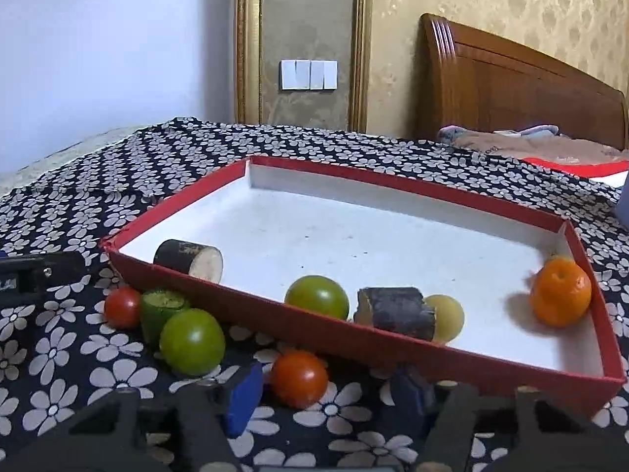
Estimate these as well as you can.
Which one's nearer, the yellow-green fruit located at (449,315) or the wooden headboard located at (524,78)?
the yellow-green fruit

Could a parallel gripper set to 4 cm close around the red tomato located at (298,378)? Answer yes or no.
yes

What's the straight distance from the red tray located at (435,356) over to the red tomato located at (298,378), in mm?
approx. 61 mm

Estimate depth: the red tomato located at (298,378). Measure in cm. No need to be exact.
approx. 15 cm

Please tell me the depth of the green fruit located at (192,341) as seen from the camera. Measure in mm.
approx. 165 mm

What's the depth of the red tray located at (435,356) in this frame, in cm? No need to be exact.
approx. 16 cm

